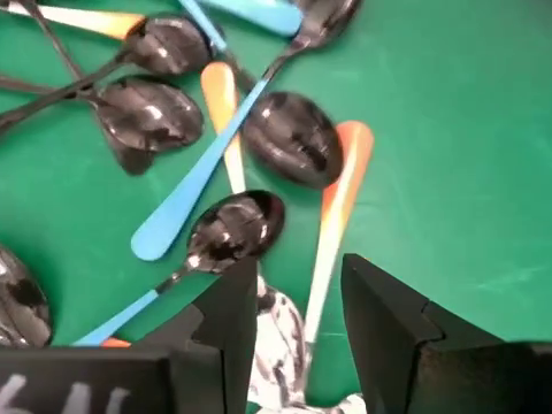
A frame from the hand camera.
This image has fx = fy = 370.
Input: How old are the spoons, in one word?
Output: Unknown
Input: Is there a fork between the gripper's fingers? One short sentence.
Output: No, there is no fork there.
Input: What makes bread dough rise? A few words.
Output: Gas produced by yeast
Input: Can you tell if the orange-handled spoon located at <332, 224> is closer to the camera than the shiny spoon bowl located at <277, 344>? (Y/N)
Output: N.
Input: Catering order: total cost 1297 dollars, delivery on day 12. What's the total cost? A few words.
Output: 1297 dollars
Input: Range to the blue-handled spoon located at <197, 183>? Give it in meters.
Output: Its depth is about 0.195m.
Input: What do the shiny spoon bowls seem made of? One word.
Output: Metal
